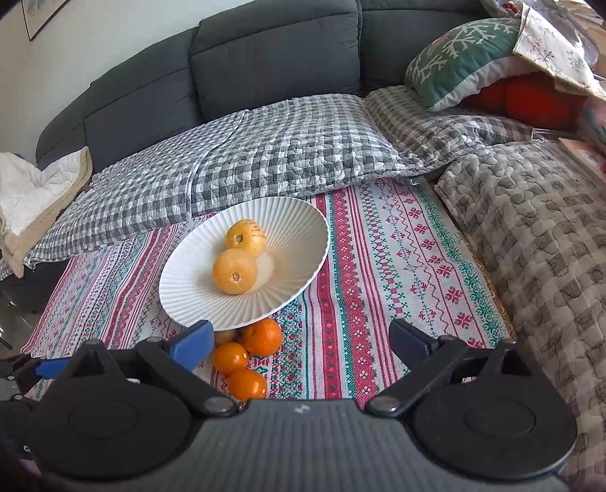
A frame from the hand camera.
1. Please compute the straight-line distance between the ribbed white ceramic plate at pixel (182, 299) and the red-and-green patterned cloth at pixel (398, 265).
about 245 mm
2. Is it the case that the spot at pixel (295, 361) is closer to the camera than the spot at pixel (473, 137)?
yep
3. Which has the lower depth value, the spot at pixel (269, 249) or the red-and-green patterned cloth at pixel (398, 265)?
the red-and-green patterned cloth at pixel (398, 265)
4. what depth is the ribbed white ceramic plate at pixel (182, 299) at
about 302 mm
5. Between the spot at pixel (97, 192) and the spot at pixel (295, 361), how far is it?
about 872 mm
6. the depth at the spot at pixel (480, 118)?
about 354 mm
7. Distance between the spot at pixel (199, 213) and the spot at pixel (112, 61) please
about 1196 mm
